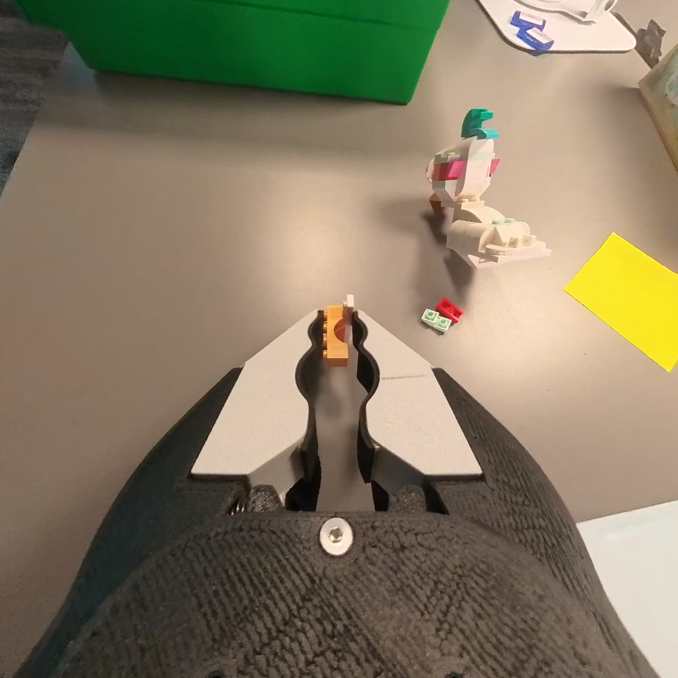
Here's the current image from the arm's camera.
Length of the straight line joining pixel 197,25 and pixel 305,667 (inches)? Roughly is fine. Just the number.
13
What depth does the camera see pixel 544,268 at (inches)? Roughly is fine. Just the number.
8
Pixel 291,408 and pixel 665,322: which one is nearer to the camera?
pixel 291,408
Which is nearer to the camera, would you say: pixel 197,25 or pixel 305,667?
pixel 305,667
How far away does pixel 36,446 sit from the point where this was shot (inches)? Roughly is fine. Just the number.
5
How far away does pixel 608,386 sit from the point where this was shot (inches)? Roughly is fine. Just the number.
7
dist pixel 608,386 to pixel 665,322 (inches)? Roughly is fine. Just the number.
3
